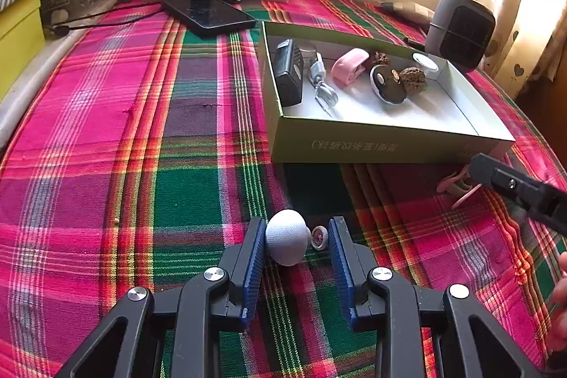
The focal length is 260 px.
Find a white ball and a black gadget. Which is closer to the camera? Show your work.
White ball: at (287, 237), depth: about 10.6 cm
Black gadget: at (288, 75), depth: about 17.0 cm
Compare the depths: 10.6 < 17.0
Closer to the camera: white ball
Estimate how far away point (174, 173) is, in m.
0.137
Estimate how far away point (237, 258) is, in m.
0.088
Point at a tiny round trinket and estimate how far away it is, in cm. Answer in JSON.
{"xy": [318, 237], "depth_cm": 12.4}
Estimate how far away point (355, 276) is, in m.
0.078
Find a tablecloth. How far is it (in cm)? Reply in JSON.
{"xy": [128, 168], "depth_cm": 13.1}
